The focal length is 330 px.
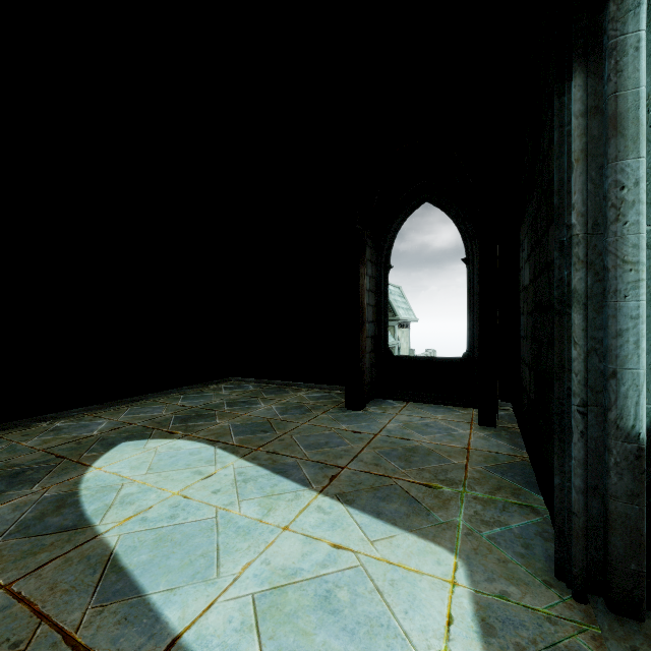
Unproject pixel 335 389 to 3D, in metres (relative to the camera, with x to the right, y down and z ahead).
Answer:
(0.23, 1.51, 7.74)

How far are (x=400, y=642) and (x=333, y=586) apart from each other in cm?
47

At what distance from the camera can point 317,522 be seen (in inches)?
102

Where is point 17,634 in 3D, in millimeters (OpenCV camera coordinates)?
(-1562, 1567, 1652)

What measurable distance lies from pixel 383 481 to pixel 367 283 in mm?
4096

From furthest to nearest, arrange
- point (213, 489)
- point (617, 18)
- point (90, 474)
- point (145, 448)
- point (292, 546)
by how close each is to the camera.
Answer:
point (145, 448) → point (90, 474) → point (213, 489) → point (292, 546) → point (617, 18)

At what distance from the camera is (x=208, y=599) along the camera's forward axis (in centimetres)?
186

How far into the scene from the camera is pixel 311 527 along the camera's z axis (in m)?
2.53

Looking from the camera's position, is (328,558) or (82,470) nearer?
(328,558)

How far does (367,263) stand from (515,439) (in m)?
3.91

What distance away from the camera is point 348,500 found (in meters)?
2.91

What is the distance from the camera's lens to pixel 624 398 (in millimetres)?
1686

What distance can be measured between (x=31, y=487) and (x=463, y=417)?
5719 millimetres

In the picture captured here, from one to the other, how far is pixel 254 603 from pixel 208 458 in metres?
2.24

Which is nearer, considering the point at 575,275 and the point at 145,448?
the point at 575,275

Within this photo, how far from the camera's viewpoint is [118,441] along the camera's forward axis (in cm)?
438

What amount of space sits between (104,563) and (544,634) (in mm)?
2620

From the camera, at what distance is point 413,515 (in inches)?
106

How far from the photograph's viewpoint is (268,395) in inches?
288

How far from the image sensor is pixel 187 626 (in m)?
1.70

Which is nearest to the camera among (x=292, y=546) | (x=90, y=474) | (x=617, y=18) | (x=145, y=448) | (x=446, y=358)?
(x=617, y=18)

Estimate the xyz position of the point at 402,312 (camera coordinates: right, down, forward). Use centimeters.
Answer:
(553, -91, 2342)

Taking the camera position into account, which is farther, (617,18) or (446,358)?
(446,358)
